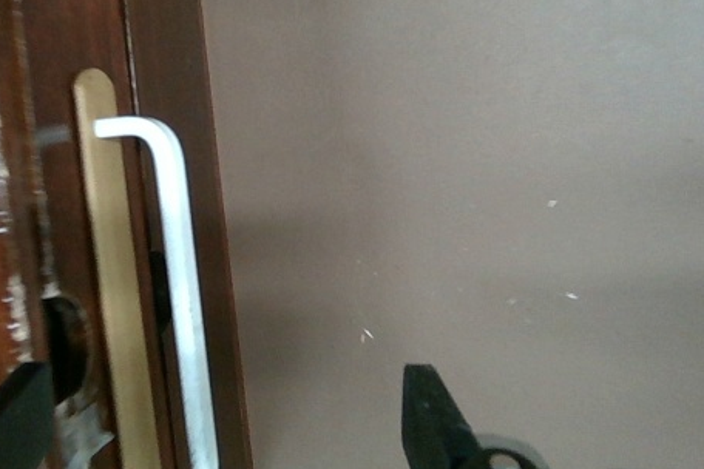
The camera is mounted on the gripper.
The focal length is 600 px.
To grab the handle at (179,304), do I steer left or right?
left

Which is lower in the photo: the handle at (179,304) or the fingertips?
the fingertips

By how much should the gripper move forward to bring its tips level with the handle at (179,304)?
3.0 in

